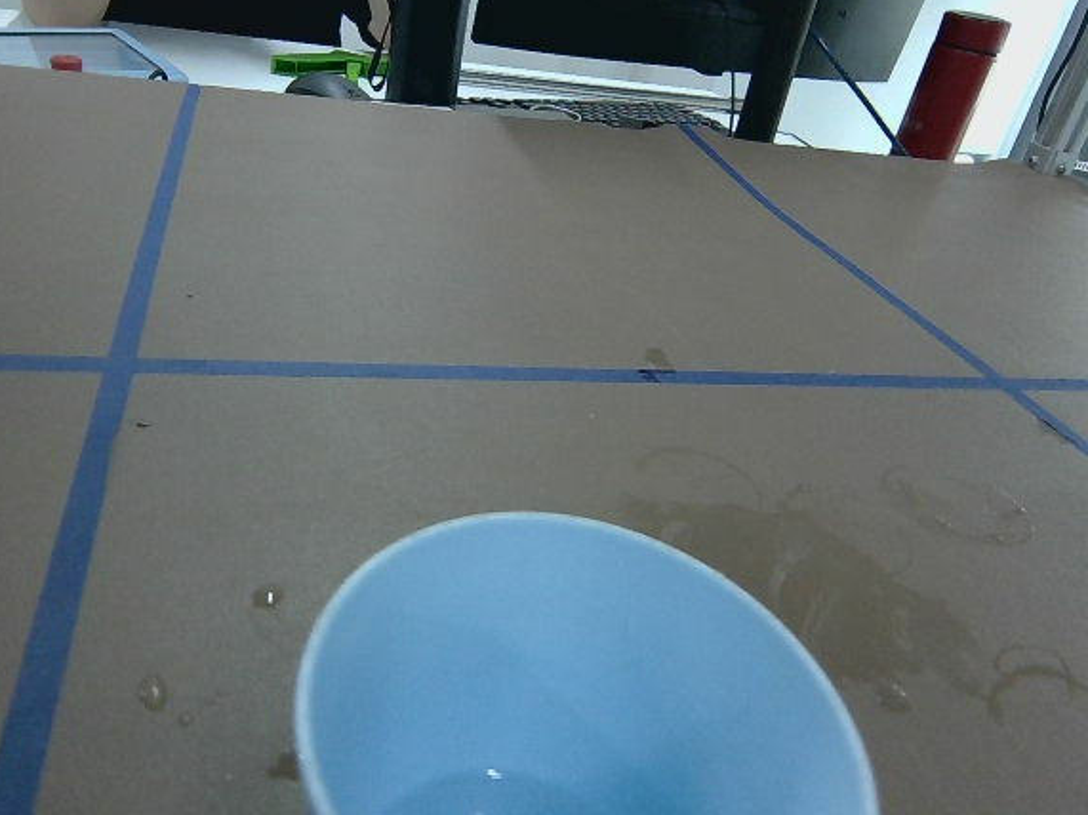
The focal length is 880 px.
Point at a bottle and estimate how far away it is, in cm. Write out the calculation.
Location: (429, 14)
Endpoints: (390, 11), (468, 14)
Apparent size = sqrt((468 - 390)**2 + (14 - 11)**2) = 78 px
Actual size ~ 7.4 cm
Distance = focal length * actual size / apparent size = 880 * 7.4 / 78 = 83.5 cm
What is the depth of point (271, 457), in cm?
29.1
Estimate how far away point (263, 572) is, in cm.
24.7
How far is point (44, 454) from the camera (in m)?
0.276
